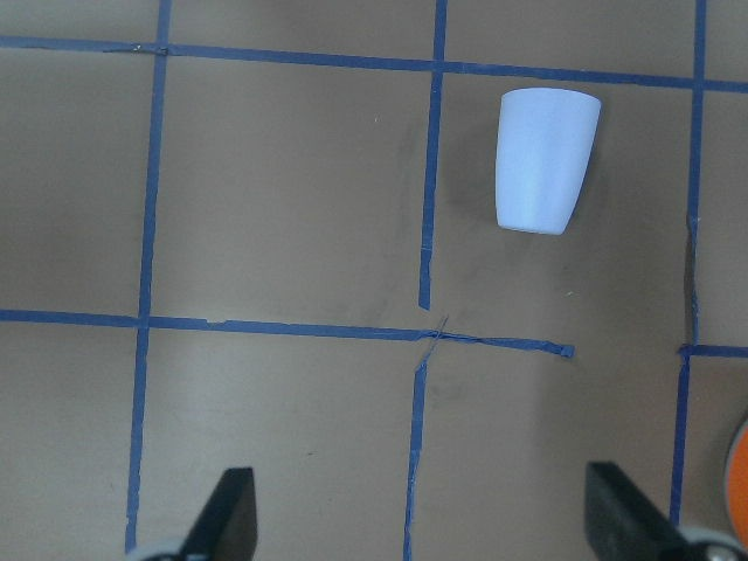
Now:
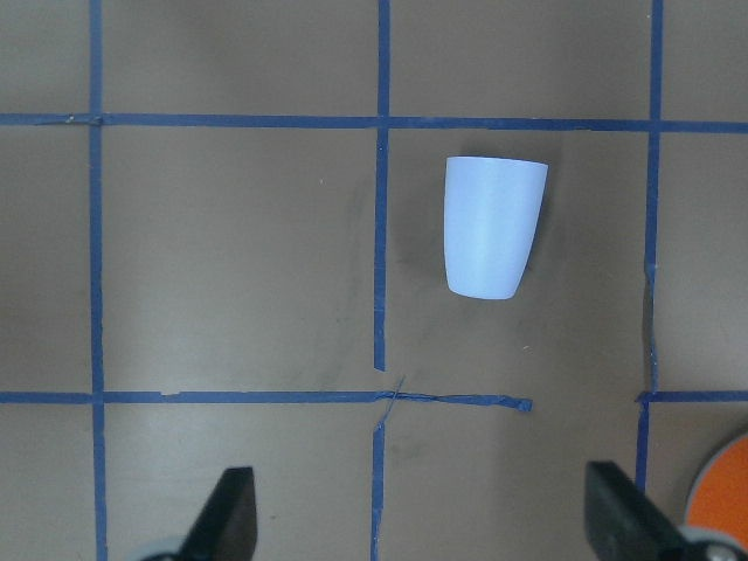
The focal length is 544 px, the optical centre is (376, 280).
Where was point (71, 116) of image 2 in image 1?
[139, 45]
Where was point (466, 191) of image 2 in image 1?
[523, 123]
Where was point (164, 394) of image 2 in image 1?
[210, 322]
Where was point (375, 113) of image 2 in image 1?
[431, 58]
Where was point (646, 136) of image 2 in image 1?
[690, 93]
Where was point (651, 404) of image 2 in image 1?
[692, 358]
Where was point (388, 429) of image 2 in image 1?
[430, 369]
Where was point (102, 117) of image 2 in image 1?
[168, 47]
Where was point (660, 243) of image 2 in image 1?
[703, 197]
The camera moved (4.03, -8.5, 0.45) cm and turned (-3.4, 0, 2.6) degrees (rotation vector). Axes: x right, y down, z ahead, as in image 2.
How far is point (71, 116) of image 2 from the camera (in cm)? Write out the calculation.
Same point in image 1: (139, 45)
Lens distortion: small
With the camera's turn undone = (139, 45) rotated by (3.4, 0, -2.6) degrees = (121, 17)
Shift in y = 17 - 116 = -99 px
Pixels from centre = 17 - 280 = -263 px
Depth = (focal length · move down - pixels from centre · move ahead) / shift = (544 · (-8.5) - (-263) · 0.45) / (-99) = (-4624 - (-118.35)) / (-99) = -4505.65 / (-99) = 45.5 cm
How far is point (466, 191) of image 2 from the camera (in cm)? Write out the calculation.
Same point in image 1: (523, 123)
Lens distortion: small
With the camera's turn undone = (523, 123) rotated by (3.4, 0, -2.6) degrees = (518, 81)
Shift in y = 81 - 191 = -110 px
Pixels from centre = 81 - 280 = -199 px
Depth = (focal length · move down - pixels from centre · move ahead) / shift = (544 · (-8.5) - (-199) · 0.45) / (-110) = (-4624 - (-89.55)) / (-110) = -4534.45 / (-110) = 41.2 cm
